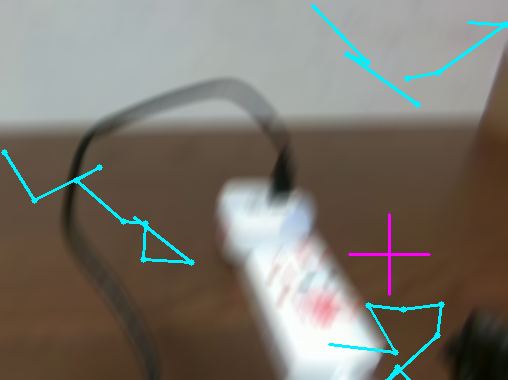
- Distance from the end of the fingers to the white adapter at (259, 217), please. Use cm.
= 25
